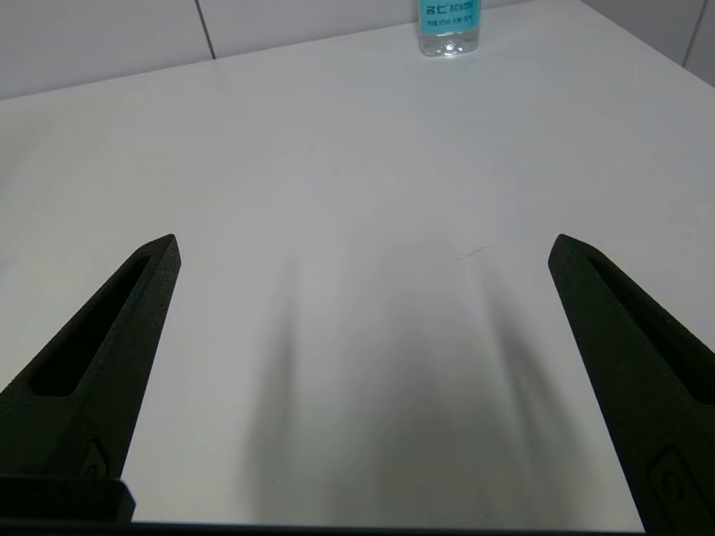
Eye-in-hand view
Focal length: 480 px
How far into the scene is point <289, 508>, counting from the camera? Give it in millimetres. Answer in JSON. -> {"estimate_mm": 178}
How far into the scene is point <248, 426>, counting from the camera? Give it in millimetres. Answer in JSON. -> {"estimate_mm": 204}
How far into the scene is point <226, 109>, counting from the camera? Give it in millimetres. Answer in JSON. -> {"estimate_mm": 449}
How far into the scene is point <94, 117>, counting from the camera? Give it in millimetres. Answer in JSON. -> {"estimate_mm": 474}
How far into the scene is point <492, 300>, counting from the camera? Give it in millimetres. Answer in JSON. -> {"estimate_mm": 247}
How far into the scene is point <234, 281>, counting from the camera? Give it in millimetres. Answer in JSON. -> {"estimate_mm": 273}
